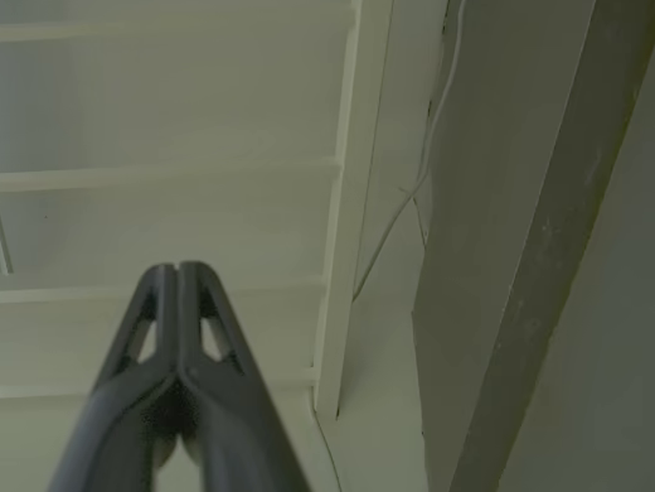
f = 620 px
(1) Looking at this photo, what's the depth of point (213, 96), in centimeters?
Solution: Its depth is about 79.2 centimeters.
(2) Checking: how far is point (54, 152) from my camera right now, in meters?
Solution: I'd say 0.764 meters.
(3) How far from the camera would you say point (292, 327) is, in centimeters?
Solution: I'd estimate 106.7 centimeters.
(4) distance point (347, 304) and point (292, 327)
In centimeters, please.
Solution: It's about 15.7 centimeters.
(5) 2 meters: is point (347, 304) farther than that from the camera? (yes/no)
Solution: No
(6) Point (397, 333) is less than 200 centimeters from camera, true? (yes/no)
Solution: Yes
